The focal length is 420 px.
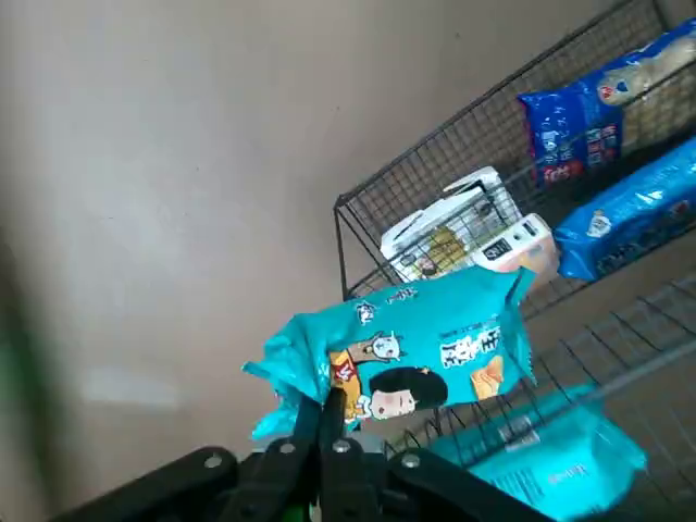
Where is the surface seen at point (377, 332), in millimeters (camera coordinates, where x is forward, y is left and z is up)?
(151, -10, -25)

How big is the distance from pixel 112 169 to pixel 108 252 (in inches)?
4.75

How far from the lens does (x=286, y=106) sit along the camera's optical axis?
19.99 inches

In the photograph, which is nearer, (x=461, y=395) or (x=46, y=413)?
(x=461, y=395)

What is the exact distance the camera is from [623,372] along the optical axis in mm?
205

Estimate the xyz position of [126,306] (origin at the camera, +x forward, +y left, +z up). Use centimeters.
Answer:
(62.0, 33.0, -6.4)

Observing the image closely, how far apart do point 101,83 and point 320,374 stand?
54.6 centimetres

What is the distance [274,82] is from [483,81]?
0.800ft

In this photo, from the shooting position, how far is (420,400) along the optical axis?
14.7 cm

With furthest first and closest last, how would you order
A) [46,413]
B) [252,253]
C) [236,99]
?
1. [46,413]
2. [252,253]
3. [236,99]

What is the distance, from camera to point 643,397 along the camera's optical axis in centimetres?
57.7

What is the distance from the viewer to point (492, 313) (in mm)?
150

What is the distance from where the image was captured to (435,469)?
0.320 feet

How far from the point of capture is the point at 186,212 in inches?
22.20

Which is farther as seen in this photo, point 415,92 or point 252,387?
point 252,387

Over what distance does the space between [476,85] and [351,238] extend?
0.236 metres

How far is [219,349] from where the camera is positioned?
2.066ft
